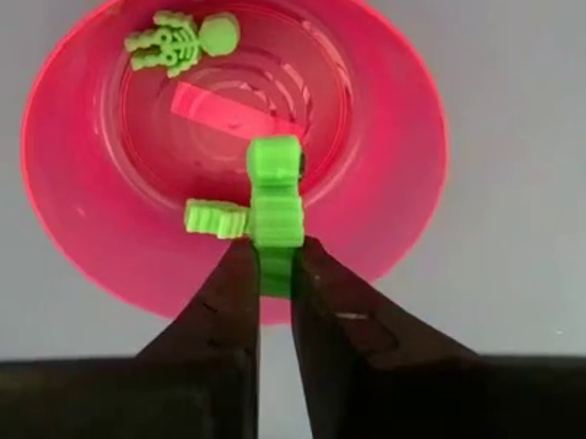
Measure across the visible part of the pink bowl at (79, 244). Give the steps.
True size ≈ 11.1 cm
Edges: (21, 172), (439, 99)
Size in pixels = √((439 − 21)² + (172 − 99)²) = 424 px
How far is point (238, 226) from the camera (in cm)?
17.7
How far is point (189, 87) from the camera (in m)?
0.160
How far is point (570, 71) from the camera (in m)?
0.157
